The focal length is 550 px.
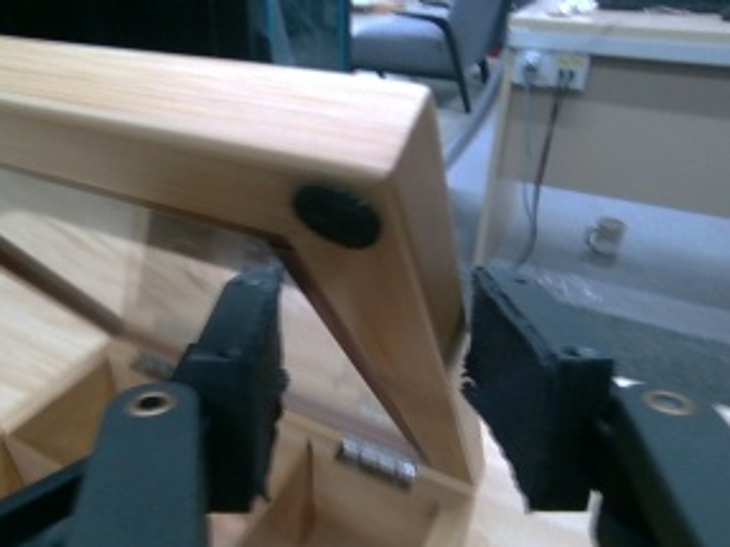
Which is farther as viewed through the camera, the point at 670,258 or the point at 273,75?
the point at 670,258

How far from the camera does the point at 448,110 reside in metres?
3.421

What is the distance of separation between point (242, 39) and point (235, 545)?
4.573 feet

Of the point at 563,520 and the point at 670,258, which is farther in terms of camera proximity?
the point at 670,258

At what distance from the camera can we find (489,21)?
349.5cm

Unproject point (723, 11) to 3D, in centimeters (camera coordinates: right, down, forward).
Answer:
(87.1, -63.9, 139.8)

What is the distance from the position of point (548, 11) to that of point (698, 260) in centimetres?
100.5

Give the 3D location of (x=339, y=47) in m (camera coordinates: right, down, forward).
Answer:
(-0.095, -0.826, 2.015)

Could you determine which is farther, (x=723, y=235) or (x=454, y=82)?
(x=454, y=82)

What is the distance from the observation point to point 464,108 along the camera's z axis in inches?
134.22

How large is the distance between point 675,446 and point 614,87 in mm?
1520

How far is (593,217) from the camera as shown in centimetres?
213.0

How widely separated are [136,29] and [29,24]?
9.81 inches

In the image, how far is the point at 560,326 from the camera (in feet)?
0.265

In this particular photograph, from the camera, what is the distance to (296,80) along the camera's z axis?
0.236ft

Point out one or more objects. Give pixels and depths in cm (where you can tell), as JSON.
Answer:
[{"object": "metal hinge", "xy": [375, 459], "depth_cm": 25.3}, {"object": "small black bumper", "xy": [337, 214]}]

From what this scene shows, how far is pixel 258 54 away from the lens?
1.469 m

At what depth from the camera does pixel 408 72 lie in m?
3.350
